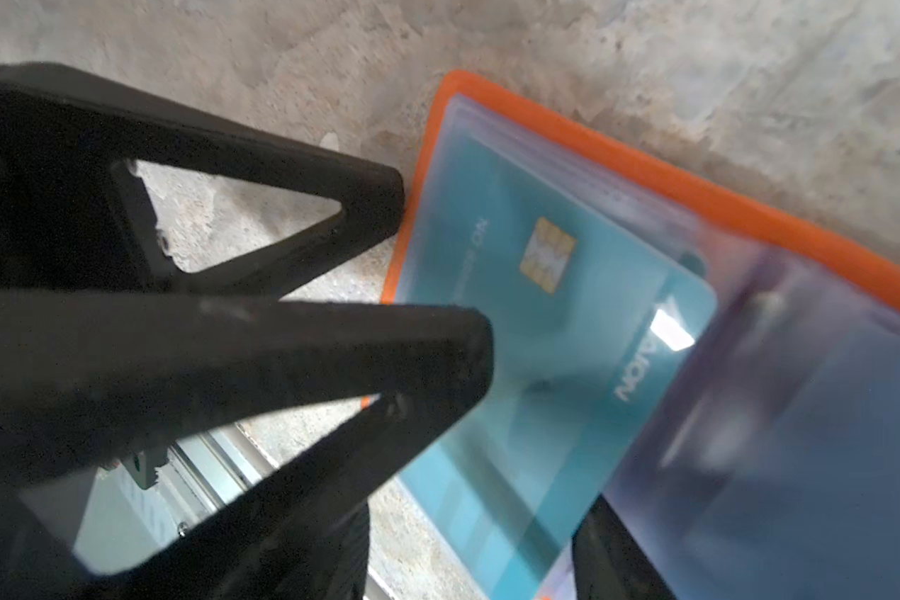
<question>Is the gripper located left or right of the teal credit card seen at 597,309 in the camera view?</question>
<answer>left</answer>
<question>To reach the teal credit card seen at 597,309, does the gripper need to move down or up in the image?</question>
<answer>up</answer>
